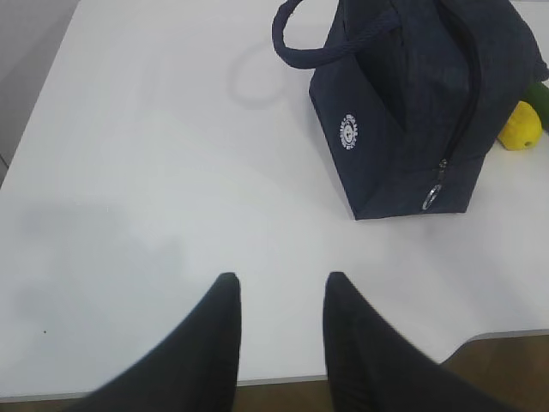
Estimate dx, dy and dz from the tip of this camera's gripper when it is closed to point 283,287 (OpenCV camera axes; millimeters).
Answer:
(5, 49, 255)

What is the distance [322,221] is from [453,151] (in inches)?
5.44

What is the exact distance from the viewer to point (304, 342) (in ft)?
1.14

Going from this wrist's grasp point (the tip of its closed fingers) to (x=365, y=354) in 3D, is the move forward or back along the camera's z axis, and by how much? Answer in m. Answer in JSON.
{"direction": "back", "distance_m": 0.042}

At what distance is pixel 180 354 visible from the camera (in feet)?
0.25

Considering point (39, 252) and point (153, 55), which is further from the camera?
point (153, 55)

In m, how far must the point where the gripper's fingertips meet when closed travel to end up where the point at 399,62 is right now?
0.24

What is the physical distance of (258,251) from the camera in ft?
1.30

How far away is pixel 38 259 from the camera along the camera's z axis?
0.38 metres

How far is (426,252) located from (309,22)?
0.39 metres

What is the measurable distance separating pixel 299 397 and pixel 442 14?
0.31m

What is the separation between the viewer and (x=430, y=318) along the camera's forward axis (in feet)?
1.19

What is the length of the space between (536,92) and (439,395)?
20.90 inches

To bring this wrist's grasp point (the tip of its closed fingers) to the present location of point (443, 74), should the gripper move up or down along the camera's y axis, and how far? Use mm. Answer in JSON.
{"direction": "up", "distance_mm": 118}

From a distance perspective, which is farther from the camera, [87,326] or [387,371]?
[87,326]

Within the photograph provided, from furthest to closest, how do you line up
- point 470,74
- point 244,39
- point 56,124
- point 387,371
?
1. point 244,39
2. point 56,124
3. point 470,74
4. point 387,371

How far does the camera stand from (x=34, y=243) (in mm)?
386

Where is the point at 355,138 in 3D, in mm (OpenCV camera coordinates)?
(76, -50, 395)

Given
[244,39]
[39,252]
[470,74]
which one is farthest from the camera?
[244,39]

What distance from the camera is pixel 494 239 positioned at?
0.42 m

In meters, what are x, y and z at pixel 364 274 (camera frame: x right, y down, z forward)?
(0.083, 0.075, 0.386)

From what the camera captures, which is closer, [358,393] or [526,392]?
[358,393]

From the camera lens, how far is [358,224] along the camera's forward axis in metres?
0.42

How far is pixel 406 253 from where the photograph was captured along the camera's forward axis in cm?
40.1

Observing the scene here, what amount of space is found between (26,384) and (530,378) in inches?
15.34

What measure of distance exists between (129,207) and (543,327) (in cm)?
38.9

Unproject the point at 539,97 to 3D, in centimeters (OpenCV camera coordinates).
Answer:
(30.5, -10.9, 48.9)
